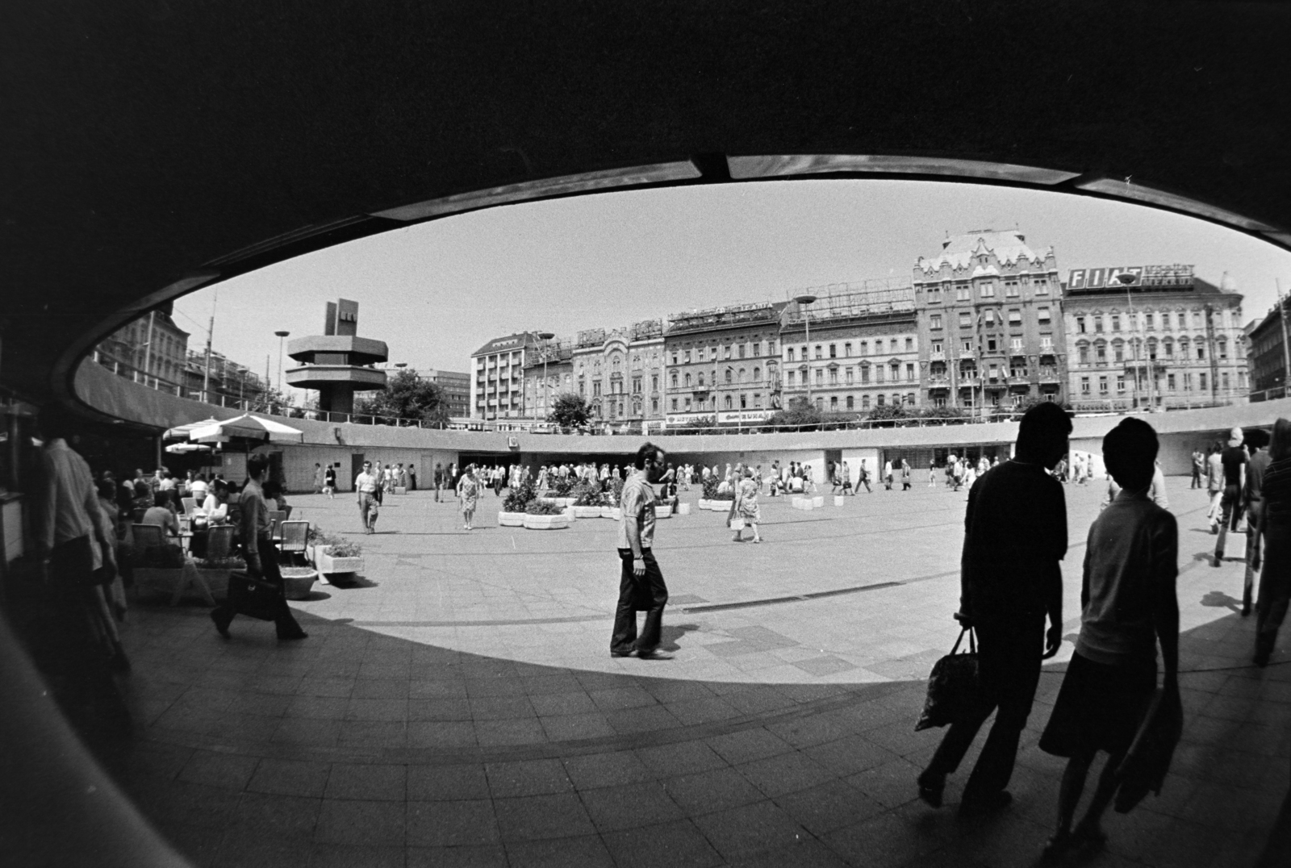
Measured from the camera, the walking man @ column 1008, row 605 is 8.3 ft away.
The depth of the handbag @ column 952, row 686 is 8.8 ft.
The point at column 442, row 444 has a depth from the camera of 13.0 ft.
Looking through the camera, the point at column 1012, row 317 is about 9.1 ft away.
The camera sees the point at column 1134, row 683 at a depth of 7.9 ft.
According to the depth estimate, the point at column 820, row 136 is 10.8 ft from the camera.
